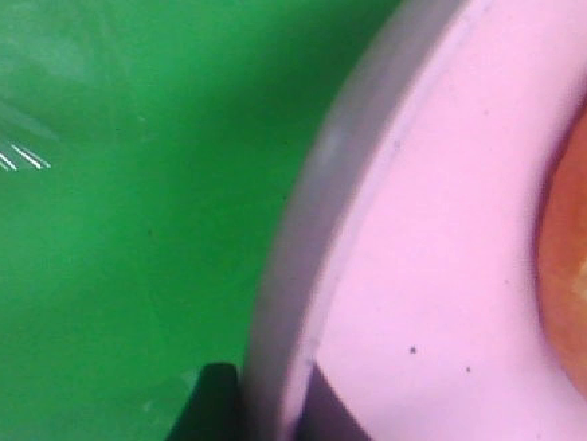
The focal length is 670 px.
Pixel (202, 143) is at a depth of 20.9cm.
In camera coordinates, pixel (34, 38) has a depth of 17.3cm.
Comparing pixel (75, 160) with pixel (267, 205), the object at greater depth is pixel (267, 205).
In this image, the depth of pixel (35, 351) is roughly 20.0cm.
